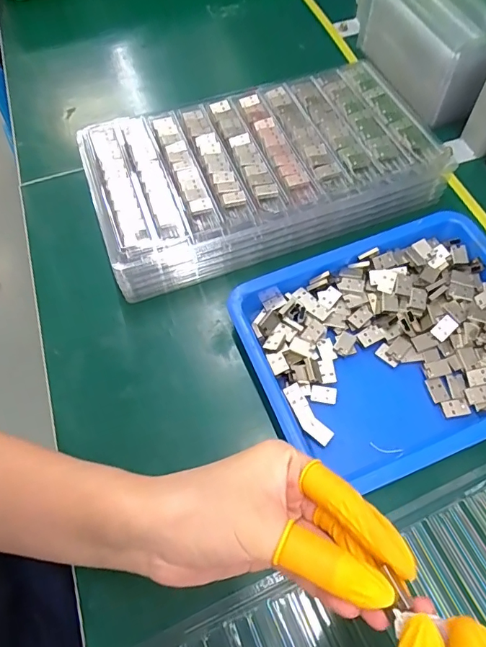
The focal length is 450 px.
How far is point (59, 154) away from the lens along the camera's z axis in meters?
0.499

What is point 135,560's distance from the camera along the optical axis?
222 mm

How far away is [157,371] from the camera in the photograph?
1.162 feet

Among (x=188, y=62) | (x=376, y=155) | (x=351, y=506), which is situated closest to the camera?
(x=351, y=506)

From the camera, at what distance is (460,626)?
0.167 m

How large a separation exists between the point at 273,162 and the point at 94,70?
1.084ft

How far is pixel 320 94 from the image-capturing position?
0.432 metres

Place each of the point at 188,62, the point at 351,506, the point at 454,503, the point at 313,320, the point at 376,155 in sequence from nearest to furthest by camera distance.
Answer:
the point at 351,506, the point at 454,503, the point at 313,320, the point at 376,155, the point at 188,62

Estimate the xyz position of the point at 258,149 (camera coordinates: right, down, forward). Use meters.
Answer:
(0.014, -0.153, 0.396)

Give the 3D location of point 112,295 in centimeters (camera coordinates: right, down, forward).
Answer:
(-10.8, -2.3, 37.5)

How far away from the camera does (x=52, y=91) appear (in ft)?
1.837

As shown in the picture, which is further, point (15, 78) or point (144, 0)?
point (144, 0)

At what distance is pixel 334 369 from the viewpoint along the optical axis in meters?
0.338

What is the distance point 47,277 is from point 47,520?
0.229 m

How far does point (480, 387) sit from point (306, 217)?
0.185m

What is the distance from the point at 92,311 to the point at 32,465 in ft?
0.450

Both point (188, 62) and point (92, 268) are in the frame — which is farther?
point (188, 62)

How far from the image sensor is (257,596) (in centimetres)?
27.4

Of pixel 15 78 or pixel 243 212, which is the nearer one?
pixel 243 212

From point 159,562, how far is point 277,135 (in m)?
0.346

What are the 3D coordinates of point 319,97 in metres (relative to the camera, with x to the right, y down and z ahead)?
(0.072, -0.215, 0.429)

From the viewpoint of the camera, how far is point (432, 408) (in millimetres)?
322

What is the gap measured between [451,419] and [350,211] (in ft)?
0.616
